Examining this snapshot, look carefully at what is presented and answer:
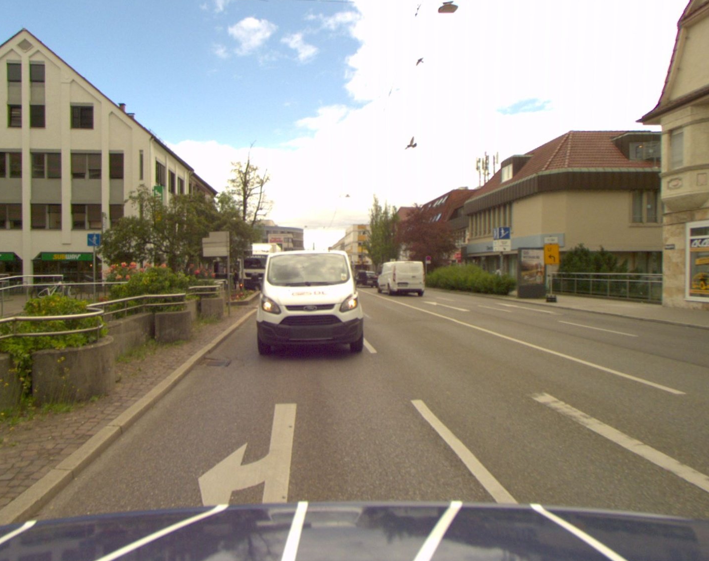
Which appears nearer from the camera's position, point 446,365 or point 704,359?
point 446,365

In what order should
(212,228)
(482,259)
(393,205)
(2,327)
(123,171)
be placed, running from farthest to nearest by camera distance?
(393,205), (482,259), (123,171), (212,228), (2,327)

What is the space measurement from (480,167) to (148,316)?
265ft

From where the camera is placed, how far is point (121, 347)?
718 centimetres

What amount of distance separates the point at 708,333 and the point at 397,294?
14294mm

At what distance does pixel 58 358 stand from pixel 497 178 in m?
44.1

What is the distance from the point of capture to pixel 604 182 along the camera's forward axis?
3195 centimetres

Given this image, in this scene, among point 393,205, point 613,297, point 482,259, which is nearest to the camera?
point 613,297

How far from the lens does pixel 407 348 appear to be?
9.70m

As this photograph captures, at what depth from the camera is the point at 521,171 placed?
39084 millimetres

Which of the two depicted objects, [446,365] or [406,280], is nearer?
[446,365]

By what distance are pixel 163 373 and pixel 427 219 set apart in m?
42.0

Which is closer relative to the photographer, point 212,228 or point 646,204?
point 212,228

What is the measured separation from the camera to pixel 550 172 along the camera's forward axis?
3243cm

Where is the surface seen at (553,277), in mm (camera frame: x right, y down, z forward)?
(12145, -235, 29978)

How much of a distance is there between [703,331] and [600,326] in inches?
87.3

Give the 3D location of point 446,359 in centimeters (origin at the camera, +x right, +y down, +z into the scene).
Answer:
(160, 142, 846)

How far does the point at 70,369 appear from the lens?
15.5 ft

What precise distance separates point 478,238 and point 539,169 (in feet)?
33.8

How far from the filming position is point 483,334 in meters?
11.4

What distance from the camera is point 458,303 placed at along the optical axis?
2200cm

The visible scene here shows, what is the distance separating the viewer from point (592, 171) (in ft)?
104

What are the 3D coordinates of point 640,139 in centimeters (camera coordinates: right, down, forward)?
(1922, -961, 3337)
